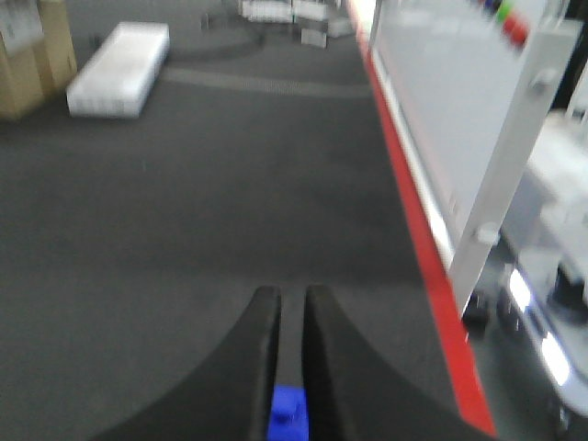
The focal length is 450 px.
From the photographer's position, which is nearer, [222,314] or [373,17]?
[222,314]

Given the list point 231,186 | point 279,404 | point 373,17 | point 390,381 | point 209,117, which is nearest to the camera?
point 390,381

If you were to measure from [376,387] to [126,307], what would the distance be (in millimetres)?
523

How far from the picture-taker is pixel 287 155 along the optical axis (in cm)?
86.6

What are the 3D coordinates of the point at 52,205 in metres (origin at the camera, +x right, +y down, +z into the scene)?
(-0.365, -0.001, 0.695)

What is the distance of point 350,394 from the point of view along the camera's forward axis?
72mm

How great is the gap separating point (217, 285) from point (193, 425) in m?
0.528

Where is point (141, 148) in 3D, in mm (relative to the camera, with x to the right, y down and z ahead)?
(-286, -108, 856)

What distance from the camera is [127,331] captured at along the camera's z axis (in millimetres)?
518

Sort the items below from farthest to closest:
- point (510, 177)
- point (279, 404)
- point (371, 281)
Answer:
point (371, 281) → point (510, 177) → point (279, 404)

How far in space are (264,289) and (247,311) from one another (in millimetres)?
14

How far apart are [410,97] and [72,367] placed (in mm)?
815

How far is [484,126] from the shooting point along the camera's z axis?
0.568 meters

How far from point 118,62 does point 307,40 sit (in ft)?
2.160

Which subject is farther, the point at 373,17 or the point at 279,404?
the point at 373,17

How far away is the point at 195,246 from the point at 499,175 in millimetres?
400

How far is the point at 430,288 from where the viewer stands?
0.600 m

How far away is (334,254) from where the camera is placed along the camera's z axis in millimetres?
641

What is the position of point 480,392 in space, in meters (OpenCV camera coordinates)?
(0.194, 0.194, 0.475)

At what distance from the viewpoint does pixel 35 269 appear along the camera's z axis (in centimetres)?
58.6

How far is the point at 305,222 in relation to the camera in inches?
27.46

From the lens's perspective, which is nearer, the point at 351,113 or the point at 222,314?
the point at 222,314

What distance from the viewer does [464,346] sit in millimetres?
525
